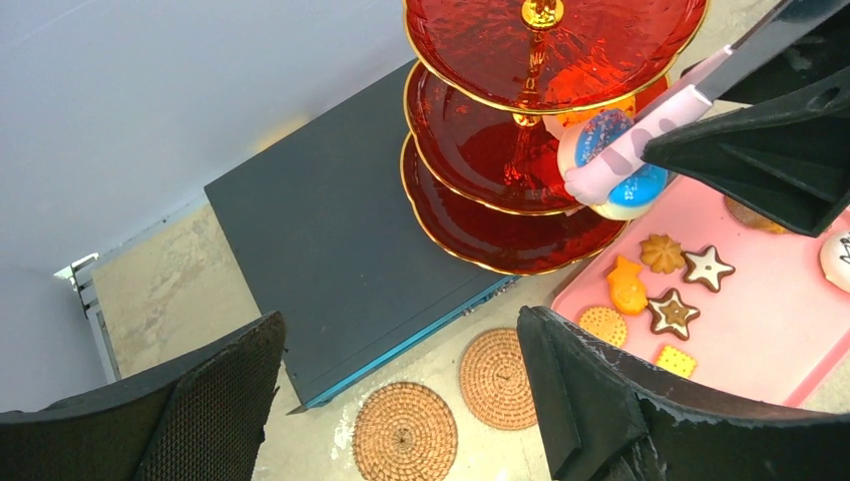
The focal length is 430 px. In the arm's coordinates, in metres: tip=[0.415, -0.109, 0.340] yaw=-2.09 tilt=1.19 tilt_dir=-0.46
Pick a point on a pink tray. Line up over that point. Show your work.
Pink tray: pixel (769, 343)
Where the gripper would land: (467, 376)
Gap right in the image ~ 0.294 m
Gap up in the image ~ 0.026 m
Image right, in the arm's axes = (cos(yaw), sin(yaw)) = (cos(-2.09), sin(-2.09)) = (-0.496, -0.868)
Image up, in the arm's axes = (-sin(yaw), cos(yaw)) = (0.868, -0.496)
Move = gap right * image right + gap up * image up = 0.294 * (-0.496, -0.868) + 0.026 * (0.868, -0.496) = (-0.123, -0.268) m
New position = tip + move = (0.415, -0.109) + (-0.123, -0.268) = (0.292, -0.377) m
Distance to move = sqrt((-0.123)**2 + (-0.268)**2) = 0.295 m
Already lined up (within 0.02 m)? 0.295 >= 0.02, so no
